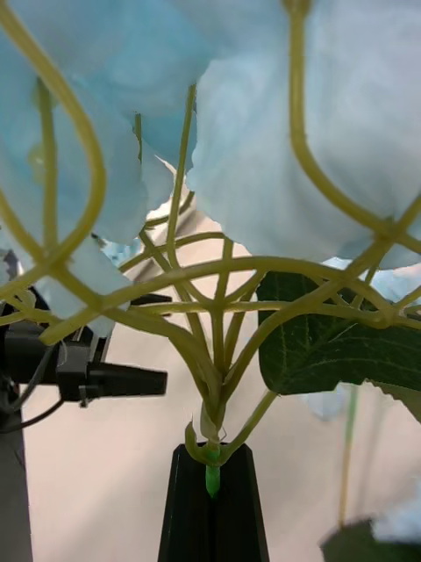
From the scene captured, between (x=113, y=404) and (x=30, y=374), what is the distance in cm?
28.9

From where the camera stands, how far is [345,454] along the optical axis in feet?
0.979

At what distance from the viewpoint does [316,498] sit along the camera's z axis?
0.296 meters

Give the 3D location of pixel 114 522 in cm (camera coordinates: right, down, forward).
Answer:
(-11.2, 29.5, 41.7)

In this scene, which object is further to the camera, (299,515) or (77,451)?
(77,451)

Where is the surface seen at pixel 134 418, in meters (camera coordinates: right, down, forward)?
(-0.100, 0.192, 0.483)

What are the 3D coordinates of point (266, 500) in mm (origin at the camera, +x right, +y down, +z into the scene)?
(57, 205, 321)

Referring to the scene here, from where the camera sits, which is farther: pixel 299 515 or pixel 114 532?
pixel 114 532

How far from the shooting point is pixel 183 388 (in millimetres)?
453

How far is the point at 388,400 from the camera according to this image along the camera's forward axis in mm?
297

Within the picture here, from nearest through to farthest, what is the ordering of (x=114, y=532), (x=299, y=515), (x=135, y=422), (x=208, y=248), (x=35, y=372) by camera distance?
(x=35, y=372), (x=299, y=515), (x=114, y=532), (x=135, y=422), (x=208, y=248)

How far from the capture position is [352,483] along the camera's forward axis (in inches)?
11.20

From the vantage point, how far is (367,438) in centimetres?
29.3

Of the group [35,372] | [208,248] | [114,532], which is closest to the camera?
[35,372]

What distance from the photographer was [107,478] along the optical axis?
1.510ft

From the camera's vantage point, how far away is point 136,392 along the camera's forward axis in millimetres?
269

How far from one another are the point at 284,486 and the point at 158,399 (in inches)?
8.25

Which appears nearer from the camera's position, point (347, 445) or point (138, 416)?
point (347, 445)

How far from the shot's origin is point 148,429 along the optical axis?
0.456m

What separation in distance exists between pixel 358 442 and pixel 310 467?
5.0cm

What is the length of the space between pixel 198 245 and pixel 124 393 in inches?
14.04

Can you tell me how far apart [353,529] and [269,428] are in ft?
0.368

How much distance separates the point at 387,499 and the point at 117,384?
227mm
